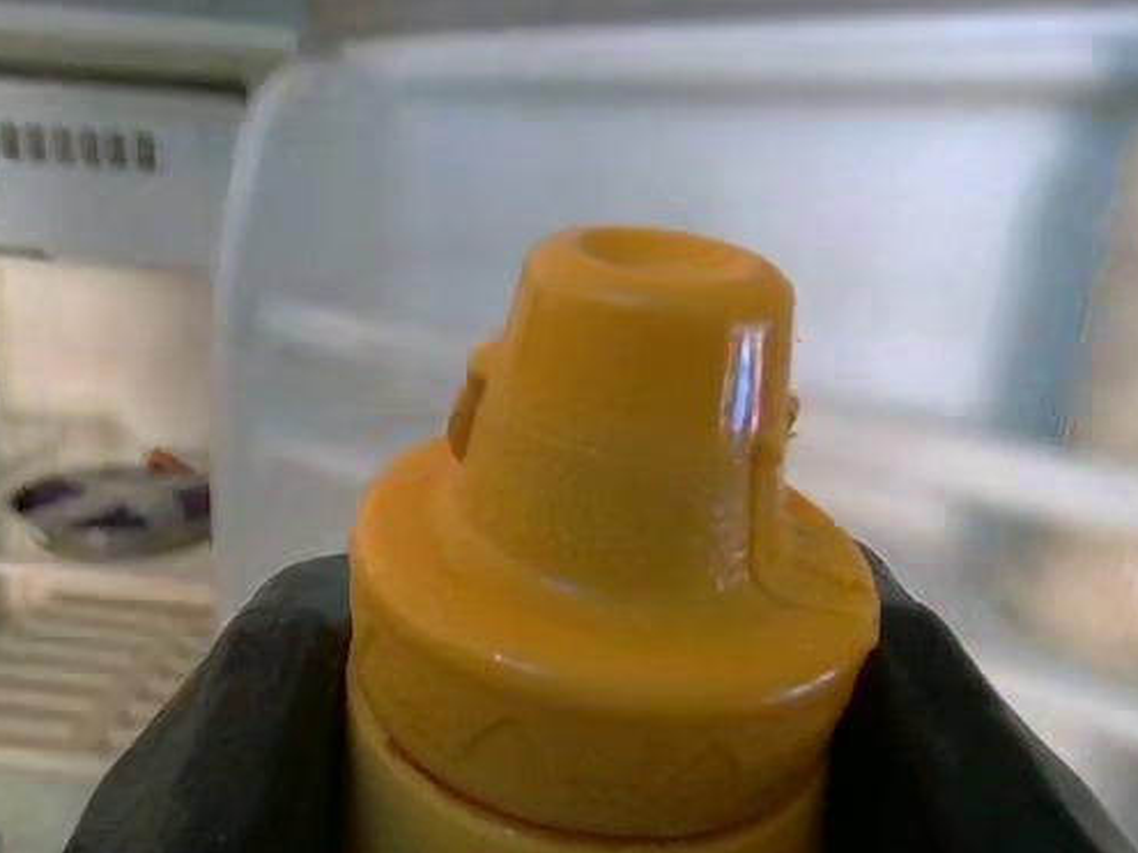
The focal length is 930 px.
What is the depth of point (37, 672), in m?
0.681
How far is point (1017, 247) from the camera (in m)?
0.208
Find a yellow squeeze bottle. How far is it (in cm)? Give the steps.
Location: (619, 628)
Endpoints: (353, 650), (863, 658)
Span in the image = √((863 - 353)² + (658 - 650)²) = 510 px
Real span ≈ 3.5 cm
Distance from the camera = focal length × real span / span in the image = 930 × 3.5 / 510 = 6.4 cm
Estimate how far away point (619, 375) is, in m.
0.057
